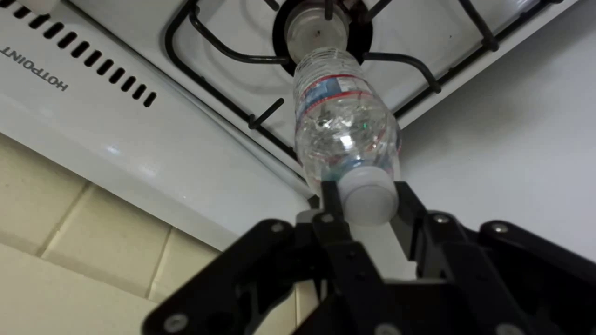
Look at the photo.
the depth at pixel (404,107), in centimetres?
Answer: 37.8cm or so.
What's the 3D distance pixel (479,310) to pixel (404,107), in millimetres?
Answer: Approximately 328mm.
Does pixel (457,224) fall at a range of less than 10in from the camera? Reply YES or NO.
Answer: YES.
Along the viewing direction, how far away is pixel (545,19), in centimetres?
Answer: Somewhere near 31.8cm.
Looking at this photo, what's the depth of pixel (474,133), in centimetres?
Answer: Somewhere near 40.1cm.
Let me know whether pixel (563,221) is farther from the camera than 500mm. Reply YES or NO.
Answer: NO.
